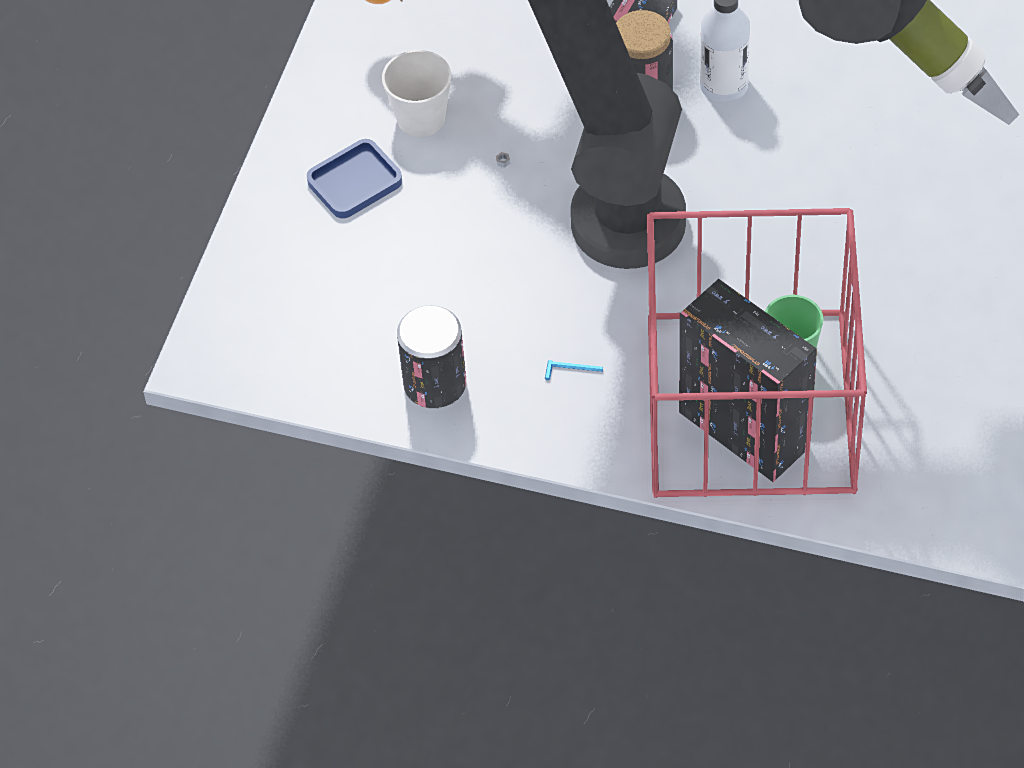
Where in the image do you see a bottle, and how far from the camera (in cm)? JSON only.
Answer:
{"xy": [724, 52], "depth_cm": 363.1}

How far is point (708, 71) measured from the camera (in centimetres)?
367.3

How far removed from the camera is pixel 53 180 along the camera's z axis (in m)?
4.607

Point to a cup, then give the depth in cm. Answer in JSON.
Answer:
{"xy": [418, 91], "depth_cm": 371.7}

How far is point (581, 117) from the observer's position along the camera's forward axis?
3.413m

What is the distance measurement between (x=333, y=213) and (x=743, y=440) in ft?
1.998

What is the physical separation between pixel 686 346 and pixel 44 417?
1354 millimetres

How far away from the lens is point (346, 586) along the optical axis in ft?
13.675

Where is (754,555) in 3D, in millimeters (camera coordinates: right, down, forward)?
(339, 240, 4168)

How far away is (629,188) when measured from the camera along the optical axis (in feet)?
11.329

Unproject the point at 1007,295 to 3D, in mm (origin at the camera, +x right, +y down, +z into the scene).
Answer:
(585, -104, 3522)

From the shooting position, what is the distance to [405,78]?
3.696m

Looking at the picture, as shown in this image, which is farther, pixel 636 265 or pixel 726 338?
pixel 636 265

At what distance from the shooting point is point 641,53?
3597 mm

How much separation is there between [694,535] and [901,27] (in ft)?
3.865

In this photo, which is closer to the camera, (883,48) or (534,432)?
(534,432)

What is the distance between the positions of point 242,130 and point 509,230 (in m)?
1.139

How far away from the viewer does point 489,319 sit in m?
3.535

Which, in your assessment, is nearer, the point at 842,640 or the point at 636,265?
the point at 636,265
